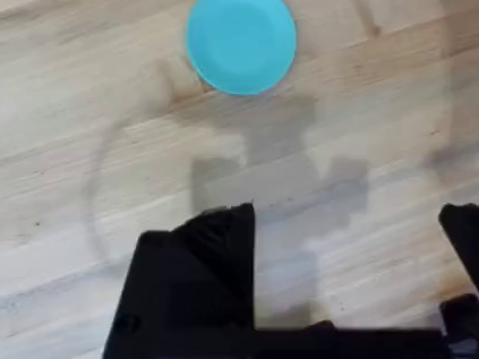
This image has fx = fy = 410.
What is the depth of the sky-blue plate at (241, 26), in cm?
42.9
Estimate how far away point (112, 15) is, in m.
0.423
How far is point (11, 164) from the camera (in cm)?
43.0
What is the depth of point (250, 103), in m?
0.446
